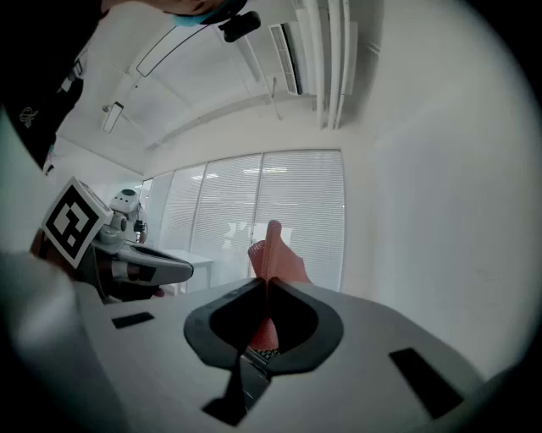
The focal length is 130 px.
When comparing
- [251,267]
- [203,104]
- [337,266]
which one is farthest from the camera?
[203,104]

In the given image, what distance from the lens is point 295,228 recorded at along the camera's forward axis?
1441 millimetres

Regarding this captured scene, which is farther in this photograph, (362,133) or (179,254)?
(179,254)

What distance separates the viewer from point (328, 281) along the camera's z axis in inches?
48.04

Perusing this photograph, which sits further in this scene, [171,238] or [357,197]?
[171,238]

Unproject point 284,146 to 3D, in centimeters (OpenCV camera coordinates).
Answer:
(20.4, -93.8, 164.3)

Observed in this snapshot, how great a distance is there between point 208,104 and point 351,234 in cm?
320.3

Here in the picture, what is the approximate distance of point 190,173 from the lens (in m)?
2.171

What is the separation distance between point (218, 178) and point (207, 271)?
140.0 centimetres

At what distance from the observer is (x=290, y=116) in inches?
67.75

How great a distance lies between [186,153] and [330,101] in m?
2.779

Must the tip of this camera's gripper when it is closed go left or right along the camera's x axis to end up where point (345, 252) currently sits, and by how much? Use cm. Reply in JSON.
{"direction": "right", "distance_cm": 79.6}

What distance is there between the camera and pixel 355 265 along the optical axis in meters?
1.134

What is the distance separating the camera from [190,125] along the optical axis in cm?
236.6

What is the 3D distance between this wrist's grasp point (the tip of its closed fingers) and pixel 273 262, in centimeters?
1.5

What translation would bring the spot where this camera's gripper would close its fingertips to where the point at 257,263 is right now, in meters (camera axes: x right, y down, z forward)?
(-0.005, -0.005, 0.012)

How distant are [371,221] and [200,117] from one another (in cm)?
354.7

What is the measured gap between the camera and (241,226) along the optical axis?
1.652m

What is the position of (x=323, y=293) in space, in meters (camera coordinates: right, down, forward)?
(0.034, 0.051, 0.071)

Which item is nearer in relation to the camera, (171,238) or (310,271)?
(310,271)

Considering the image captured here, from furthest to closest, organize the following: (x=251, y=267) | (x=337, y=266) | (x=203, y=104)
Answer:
(x=203, y=104) → (x=251, y=267) → (x=337, y=266)

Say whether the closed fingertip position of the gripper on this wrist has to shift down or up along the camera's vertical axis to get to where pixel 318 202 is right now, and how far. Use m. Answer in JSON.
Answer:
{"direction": "up", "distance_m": 0.190}

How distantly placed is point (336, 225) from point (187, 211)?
2.297 metres

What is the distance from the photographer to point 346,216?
1.262 m

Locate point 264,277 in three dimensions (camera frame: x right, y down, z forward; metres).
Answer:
(-0.005, 0.055, 0.105)

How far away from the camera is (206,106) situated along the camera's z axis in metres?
1.919

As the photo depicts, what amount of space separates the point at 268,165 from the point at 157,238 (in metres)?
2.729
